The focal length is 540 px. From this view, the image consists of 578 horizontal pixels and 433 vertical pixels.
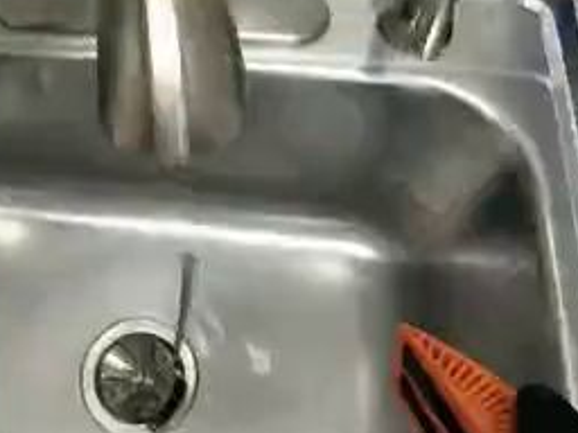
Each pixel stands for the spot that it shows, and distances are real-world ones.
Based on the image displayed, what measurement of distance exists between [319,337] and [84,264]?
0.787ft

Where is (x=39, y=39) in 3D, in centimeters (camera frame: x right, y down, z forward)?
(-18.9, -13.5, 38.2)

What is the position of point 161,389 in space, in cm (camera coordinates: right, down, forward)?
(-11.8, 16.0, 48.5)

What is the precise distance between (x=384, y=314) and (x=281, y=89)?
234mm

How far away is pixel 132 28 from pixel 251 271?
0.39 metres

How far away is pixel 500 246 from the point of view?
1.373 feet

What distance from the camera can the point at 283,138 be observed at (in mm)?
468

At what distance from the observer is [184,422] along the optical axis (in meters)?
0.48

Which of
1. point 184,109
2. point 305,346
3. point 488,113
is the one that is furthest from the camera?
point 305,346

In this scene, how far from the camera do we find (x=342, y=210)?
21.18 inches

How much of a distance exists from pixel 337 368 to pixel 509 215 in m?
0.20

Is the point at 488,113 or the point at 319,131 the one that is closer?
the point at 488,113

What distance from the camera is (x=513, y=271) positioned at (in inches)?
15.70

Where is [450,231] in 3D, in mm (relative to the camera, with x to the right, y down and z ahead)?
(127, 12, 478)

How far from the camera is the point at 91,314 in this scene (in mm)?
502

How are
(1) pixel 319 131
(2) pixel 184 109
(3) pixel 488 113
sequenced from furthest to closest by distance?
(1) pixel 319 131
(3) pixel 488 113
(2) pixel 184 109

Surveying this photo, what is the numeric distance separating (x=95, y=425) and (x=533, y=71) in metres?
0.45

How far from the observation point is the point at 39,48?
38.0 cm

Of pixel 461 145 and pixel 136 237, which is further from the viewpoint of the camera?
pixel 136 237

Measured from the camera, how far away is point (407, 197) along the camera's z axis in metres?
0.49

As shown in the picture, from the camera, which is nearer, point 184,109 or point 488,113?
point 184,109

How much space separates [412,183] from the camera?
0.48 meters

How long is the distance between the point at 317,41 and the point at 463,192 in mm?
163
